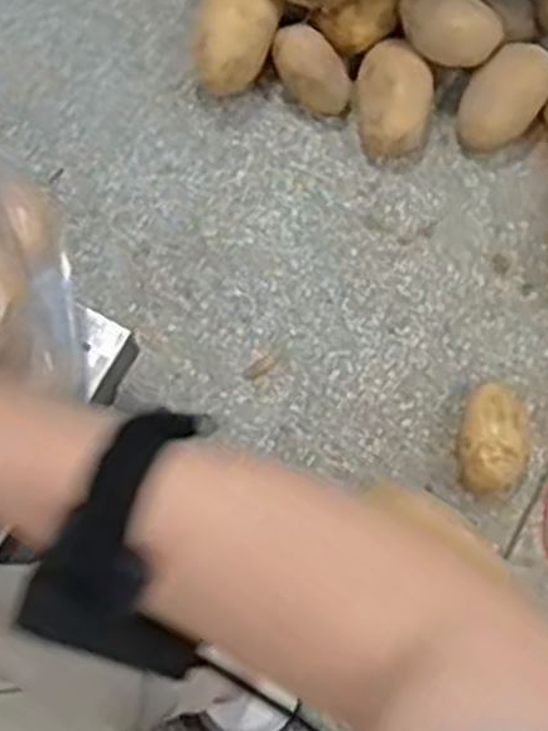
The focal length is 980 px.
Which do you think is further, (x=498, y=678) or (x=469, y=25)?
(x=469, y=25)

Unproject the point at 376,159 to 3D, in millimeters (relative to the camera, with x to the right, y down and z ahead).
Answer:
(91, -181, 852)

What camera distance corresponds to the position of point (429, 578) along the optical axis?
0.289 metres

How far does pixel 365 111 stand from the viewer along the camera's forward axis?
2.715 ft

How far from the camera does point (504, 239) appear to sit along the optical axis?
2.750ft

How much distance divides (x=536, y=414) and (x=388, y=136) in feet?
0.864

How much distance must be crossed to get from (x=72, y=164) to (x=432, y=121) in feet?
1.046

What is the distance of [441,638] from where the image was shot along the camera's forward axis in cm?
28.1

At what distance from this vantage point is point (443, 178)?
2.791ft

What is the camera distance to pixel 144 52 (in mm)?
890

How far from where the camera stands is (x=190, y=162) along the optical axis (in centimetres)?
86.1

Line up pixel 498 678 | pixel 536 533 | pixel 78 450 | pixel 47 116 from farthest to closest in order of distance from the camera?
pixel 47 116 > pixel 536 533 > pixel 78 450 > pixel 498 678

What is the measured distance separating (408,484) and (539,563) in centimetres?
12.0

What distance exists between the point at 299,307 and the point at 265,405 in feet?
0.293

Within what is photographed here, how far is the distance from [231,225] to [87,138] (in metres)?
0.151

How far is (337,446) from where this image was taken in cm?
79.8

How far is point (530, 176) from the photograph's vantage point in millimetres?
849

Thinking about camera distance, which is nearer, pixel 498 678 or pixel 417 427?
pixel 498 678

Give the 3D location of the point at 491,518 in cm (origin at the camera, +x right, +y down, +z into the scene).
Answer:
(17.4, 12.2, 77.9)

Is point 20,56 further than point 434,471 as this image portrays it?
Yes

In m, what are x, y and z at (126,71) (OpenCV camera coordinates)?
(-0.132, -0.265, 0.883)

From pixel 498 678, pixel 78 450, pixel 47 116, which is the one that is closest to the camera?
pixel 498 678

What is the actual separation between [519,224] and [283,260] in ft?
0.680
